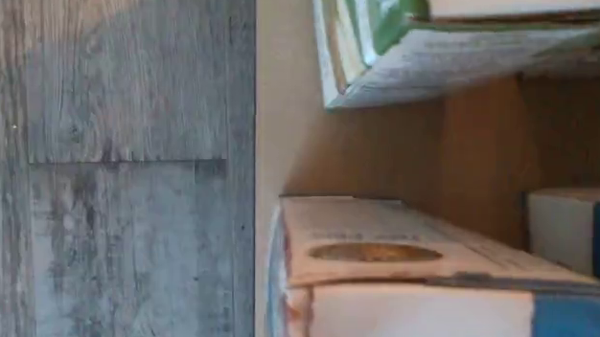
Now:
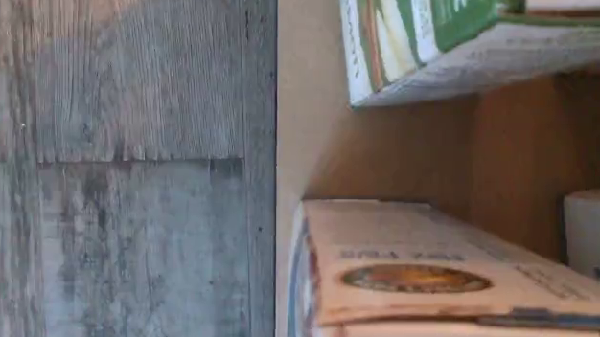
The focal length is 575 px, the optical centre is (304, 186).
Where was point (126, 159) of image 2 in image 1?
[113, 160]
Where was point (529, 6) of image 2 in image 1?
[435, 14]
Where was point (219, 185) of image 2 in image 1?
[203, 185]
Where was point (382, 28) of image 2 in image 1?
[340, 34]
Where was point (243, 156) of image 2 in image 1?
[227, 157]
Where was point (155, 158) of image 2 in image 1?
[142, 159]
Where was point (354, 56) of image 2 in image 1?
[323, 59]
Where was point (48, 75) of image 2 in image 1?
[39, 78]
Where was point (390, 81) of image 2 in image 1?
[349, 83]
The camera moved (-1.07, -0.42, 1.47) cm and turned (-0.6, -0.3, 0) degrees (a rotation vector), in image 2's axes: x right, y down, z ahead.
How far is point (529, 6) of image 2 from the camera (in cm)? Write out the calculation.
Match in image 1: (435, 14)
Lens distortion: small
With the camera's turn undone = (435, 14) rotated by (0.6, 0.3, 0) degrees = (439, 7)
Parallax in x = 439 - 529 = -90 px
Pixels from centre = 439 - 304 = 135 px
Depth = (focal length * move right - pixels from centre * move ahead) / parallax = (575 * (-1.07) - 135 * 1.47) / (-90) = (-615.25 - 198.45) / (-90) = -813.7 / (-90) = 9.0 cm
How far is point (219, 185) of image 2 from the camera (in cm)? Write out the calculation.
Match in image 1: (203, 185)
Lens distortion: small
With the camera's turn undone = (203, 185) rotated by (0.6, 0.3, 0) degrees = (206, 179)
Parallax in x = 206 - 219 = -13 px
Pixels from centre = 206 - 304 = -98 px
Depth = (focal length * move right - pixels from centre * move ahead) / parallax = (575 * (-1.07) - (-98) * 1.47) / (-13) = (-615.25 - (-144.06)) / (-13) = -471.19 / (-13) = 36.2 cm
